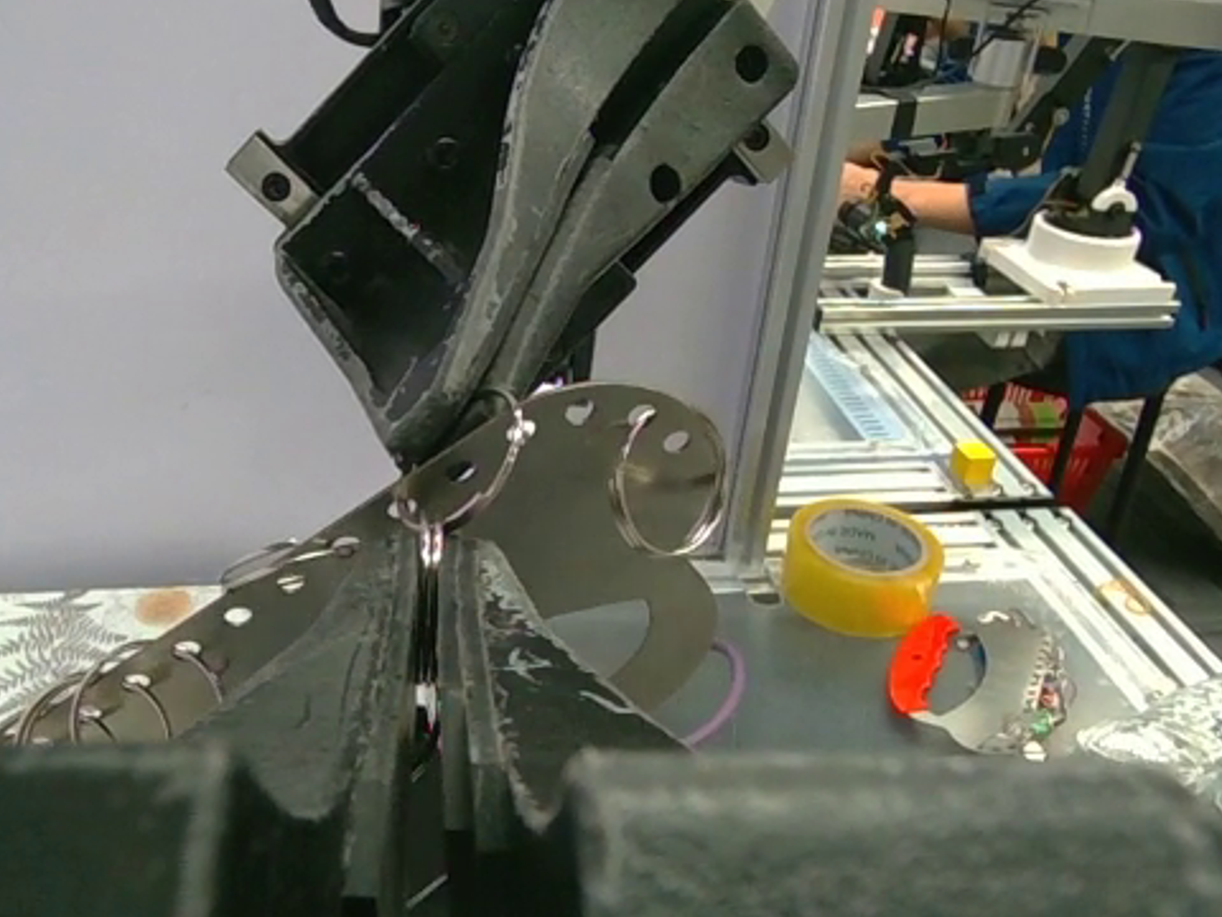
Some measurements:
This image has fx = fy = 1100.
What width must the gripper clear to close on the yellow tape roll at pixel (861, 554)? -> about 9.8 cm
What distance separates the yellow tape roll at pixel (861, 554) from the camera? -> about 78.4 cm
